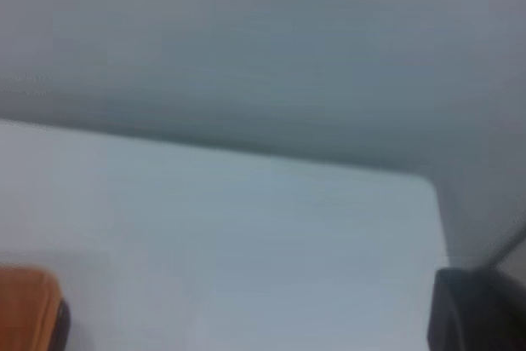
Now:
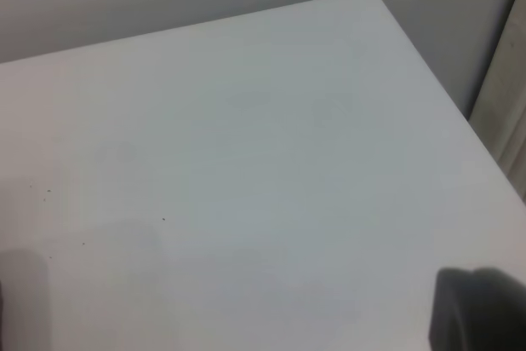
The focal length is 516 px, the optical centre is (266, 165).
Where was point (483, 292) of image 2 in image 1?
on the gripper
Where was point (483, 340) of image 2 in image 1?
on the gripper
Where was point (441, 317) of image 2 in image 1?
on the gripper
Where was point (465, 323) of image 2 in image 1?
on the gripper
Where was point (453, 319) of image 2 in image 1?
on the gripper
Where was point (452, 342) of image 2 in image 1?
on the gripper
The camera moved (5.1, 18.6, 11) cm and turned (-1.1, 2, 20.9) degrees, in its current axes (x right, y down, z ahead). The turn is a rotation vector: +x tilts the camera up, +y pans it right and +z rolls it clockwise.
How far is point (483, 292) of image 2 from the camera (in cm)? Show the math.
In image 1: it moves with the camera, so can't triangulate
Depth by eye ≈ 10.9 cm
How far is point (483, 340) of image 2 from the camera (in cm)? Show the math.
In image 1: it moves with the camera, so can't triangulate
Depth by eye ≈ 9.1 cm
